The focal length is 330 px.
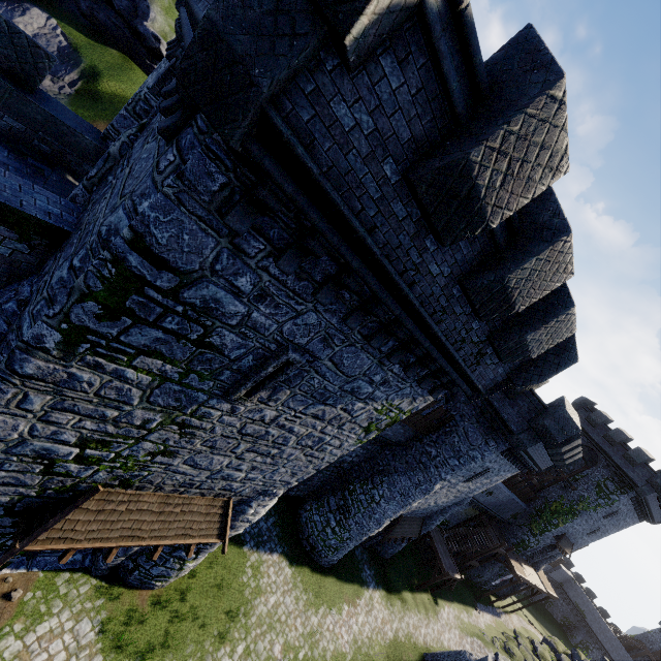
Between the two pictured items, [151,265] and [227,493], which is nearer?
[151,265]

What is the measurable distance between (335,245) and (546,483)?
1809 inches

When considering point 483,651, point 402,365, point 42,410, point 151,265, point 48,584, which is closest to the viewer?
point 151,265

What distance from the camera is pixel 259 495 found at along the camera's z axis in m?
11.9

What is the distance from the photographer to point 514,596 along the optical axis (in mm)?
54031

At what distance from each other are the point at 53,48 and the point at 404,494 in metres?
49.9

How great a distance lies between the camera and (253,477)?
10656 mm

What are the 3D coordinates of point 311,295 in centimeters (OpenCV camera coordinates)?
(-34, -62, 589)

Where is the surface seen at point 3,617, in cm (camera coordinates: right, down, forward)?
(-939, 823, 949)

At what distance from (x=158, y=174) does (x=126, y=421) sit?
16.6 ft

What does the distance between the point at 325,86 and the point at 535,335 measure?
6737mm

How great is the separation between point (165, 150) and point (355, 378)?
6.04 meters

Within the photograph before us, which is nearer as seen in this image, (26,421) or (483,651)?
(26,421)

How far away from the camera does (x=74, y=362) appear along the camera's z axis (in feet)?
17.5

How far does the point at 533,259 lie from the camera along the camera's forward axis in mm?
5480

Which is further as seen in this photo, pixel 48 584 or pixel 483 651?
pixel 483 651

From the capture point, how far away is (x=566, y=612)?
59188 mm

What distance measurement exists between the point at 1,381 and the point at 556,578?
80232mm

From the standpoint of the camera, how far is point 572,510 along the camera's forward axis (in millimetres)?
35469

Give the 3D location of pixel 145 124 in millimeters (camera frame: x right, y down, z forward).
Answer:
(-3434, -3816, 6121)

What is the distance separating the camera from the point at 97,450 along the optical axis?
23.4ft

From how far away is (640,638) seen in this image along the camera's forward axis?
59.8m

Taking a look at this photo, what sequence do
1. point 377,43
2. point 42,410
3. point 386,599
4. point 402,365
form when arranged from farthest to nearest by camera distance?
point 386,599, point 402,365, point 42,410, point 377,43
